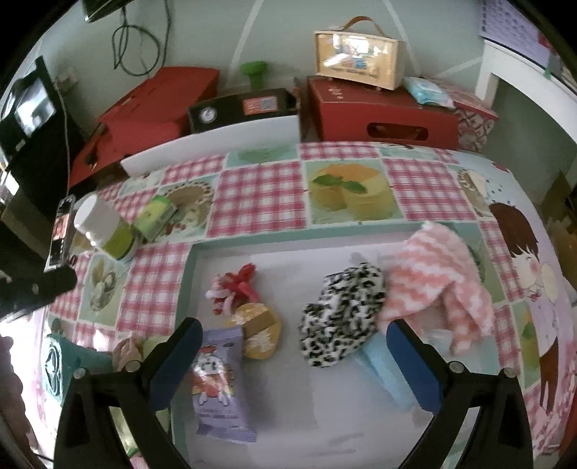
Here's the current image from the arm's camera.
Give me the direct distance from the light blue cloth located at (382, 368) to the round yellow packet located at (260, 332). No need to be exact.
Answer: Approximately 105 millimetres
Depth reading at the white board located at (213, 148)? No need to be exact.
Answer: Approximately 363 millimetres
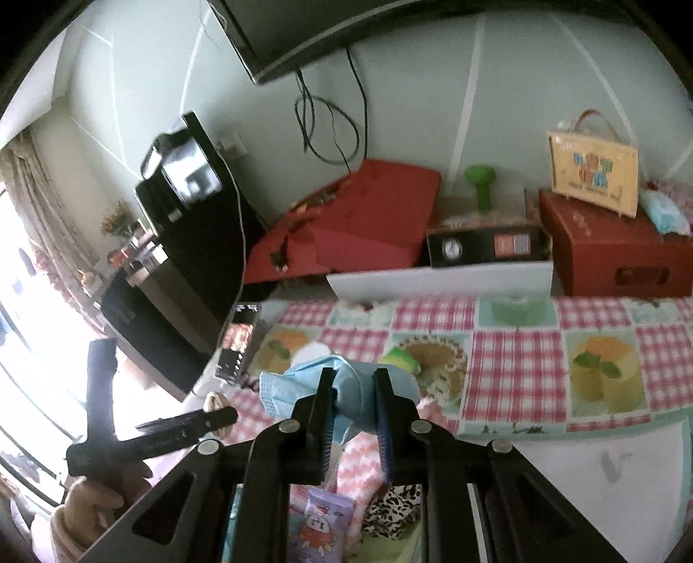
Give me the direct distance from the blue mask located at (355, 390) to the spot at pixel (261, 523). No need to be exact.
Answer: Approximately 72 millimetres
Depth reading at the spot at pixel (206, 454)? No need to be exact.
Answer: Approximately 60 millimetres
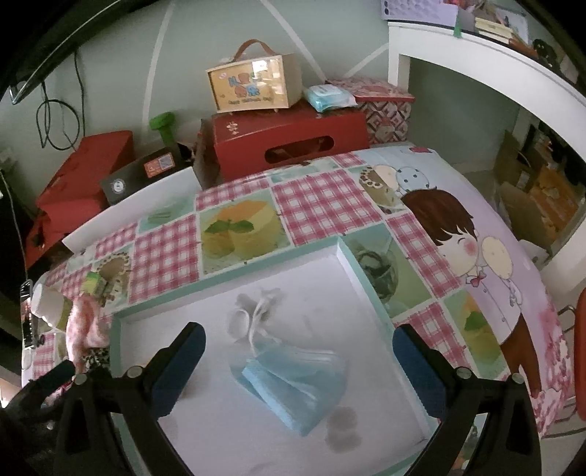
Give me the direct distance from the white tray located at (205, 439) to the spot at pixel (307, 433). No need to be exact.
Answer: Approximately 102 millimetres
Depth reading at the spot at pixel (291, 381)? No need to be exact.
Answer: Approximately 159 millimetres
